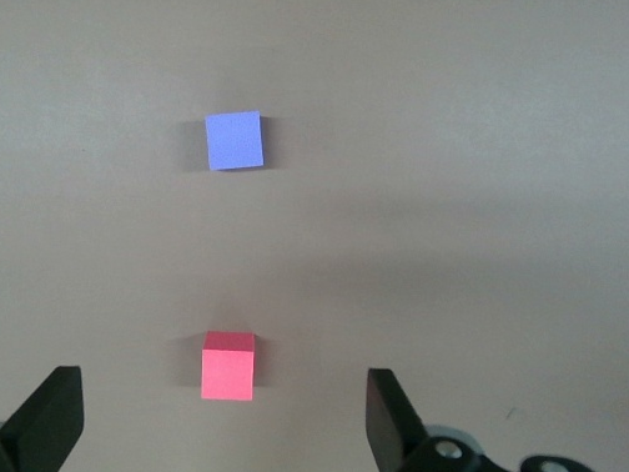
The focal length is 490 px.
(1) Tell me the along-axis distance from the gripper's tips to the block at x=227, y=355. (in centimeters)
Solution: About 39.2 cm along the axis.
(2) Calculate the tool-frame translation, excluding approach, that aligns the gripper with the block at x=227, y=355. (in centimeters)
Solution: Shift 2.2 cm to the left and 13.8 cm down.
